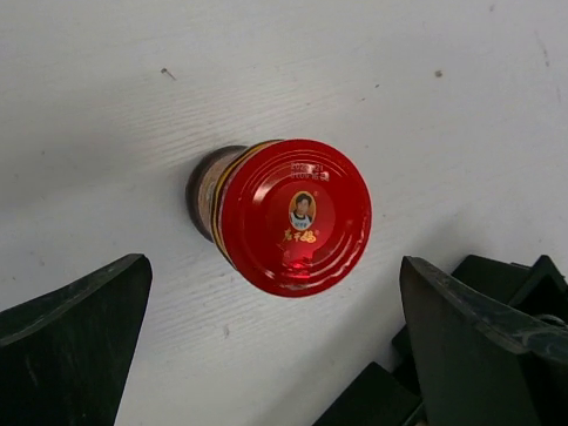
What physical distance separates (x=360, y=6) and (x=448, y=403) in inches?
11.73

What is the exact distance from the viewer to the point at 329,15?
324 mm

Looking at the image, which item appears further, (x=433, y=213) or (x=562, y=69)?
(x=562, y=69)

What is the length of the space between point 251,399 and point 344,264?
0.187 metres

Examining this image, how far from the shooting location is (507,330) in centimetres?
8.5

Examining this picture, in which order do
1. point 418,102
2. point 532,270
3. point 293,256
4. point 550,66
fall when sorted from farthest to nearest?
point 550,66 → point 418,102 → point 532,270 → point 293,256

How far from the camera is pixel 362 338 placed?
36.0 centimetres

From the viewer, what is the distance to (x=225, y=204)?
0.590 feet

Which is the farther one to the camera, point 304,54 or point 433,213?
point 433,213

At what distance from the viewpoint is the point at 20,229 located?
27.6 centimetres

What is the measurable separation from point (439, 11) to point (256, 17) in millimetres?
147

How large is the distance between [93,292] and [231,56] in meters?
0.230

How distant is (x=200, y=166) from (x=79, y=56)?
0.097 meters

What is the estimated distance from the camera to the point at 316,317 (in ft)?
1.135

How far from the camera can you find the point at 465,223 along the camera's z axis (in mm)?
381

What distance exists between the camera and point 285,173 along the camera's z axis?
0.598ft

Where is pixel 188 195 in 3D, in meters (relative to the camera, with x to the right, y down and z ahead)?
(-0.063, -0.012, 0.305)

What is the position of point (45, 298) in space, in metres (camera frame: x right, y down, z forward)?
(-0.054, 0.019, 0.105)

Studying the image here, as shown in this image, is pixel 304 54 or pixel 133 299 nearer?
pixel 133 299

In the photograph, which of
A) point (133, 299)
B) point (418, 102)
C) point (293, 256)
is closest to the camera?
point (133, 299)

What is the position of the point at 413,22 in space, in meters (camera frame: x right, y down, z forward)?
(0.098, -0.144, 0.346)

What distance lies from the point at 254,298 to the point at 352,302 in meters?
0.079

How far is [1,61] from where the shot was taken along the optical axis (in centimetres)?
26.4
